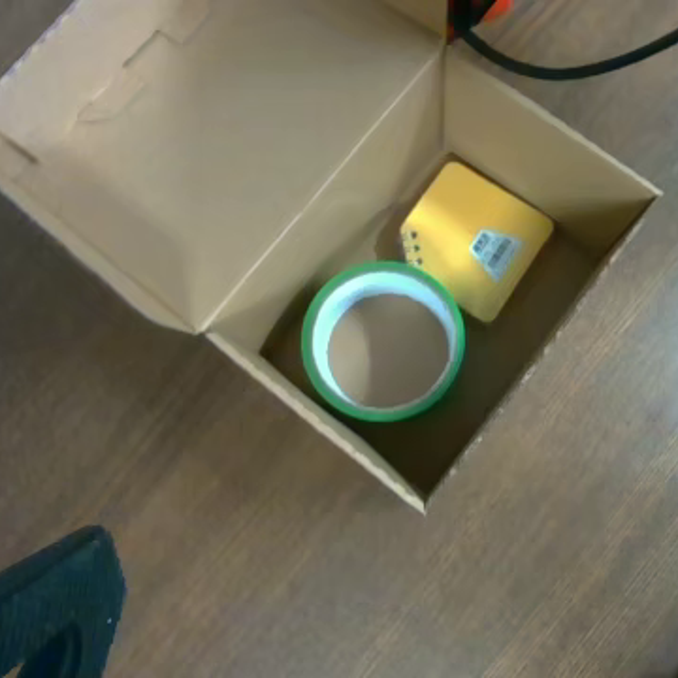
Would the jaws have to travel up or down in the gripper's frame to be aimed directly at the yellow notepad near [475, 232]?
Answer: down
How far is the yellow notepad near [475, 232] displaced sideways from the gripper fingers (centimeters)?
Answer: right by 3
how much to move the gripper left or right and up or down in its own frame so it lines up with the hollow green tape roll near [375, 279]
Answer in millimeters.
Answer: left by 28 and down by 48
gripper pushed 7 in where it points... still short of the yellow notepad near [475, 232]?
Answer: Yep.
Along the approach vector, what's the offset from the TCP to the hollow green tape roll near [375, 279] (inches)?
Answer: 10
